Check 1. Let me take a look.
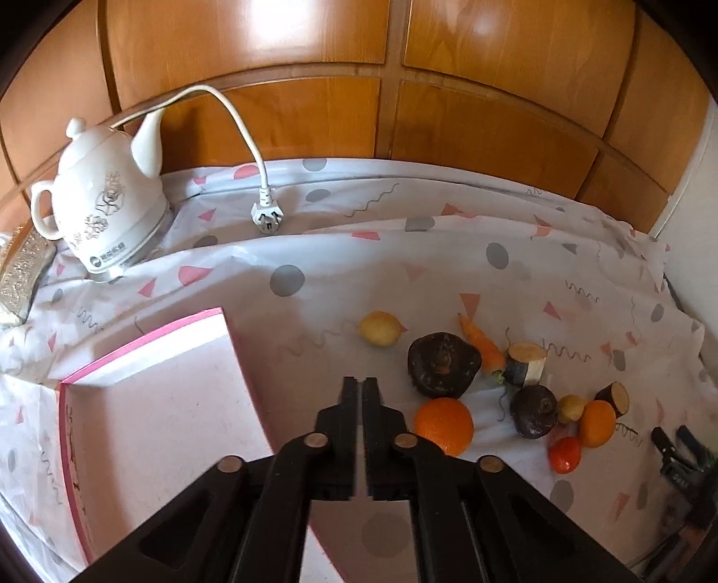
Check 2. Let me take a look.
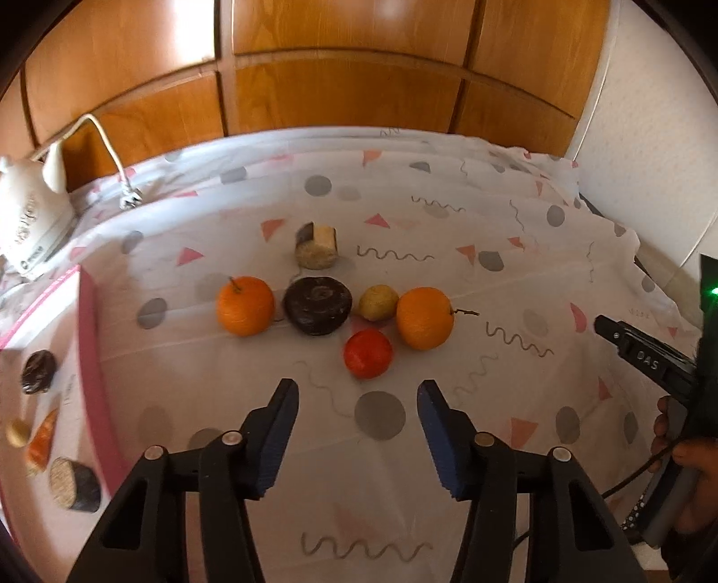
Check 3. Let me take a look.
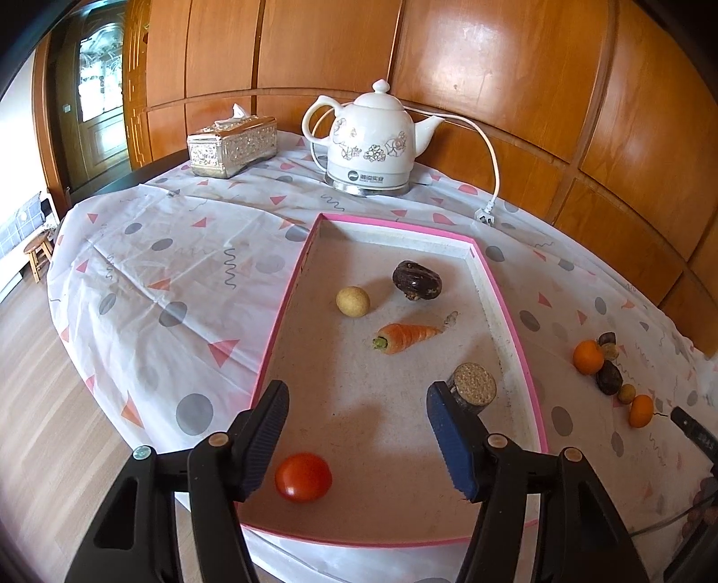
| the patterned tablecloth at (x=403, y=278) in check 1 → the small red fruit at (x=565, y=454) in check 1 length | 20.3 cm |
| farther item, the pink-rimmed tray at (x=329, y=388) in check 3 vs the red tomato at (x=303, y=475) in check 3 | the pink-rimmed tray |
